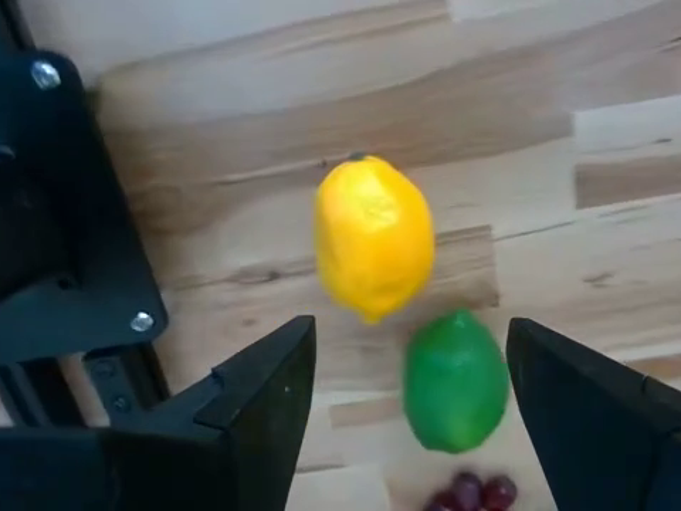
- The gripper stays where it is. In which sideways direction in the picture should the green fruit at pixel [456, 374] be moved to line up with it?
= left
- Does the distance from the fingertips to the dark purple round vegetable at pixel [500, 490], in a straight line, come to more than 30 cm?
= no
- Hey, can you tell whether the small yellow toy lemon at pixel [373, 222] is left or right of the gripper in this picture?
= left
